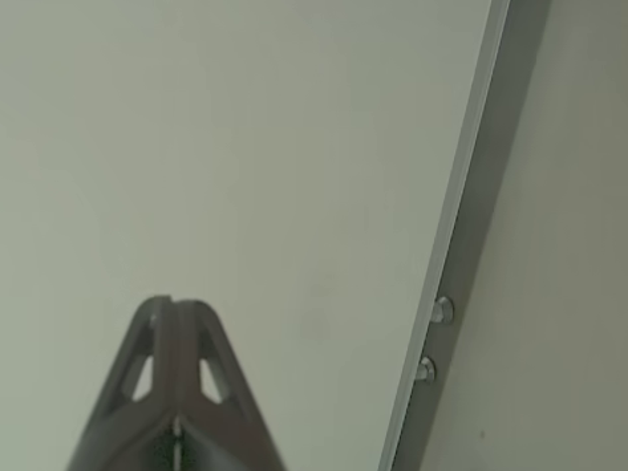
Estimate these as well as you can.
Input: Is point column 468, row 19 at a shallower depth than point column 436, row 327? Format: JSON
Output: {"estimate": true}
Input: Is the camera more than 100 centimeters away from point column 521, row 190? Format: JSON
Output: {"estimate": false}
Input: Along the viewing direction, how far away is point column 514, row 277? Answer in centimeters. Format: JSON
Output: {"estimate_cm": 86}
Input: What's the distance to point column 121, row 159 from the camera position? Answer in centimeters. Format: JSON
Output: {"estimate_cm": 68}
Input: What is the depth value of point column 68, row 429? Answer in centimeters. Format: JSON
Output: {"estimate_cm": 79}
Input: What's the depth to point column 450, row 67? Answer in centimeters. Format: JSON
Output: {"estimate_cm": 76}
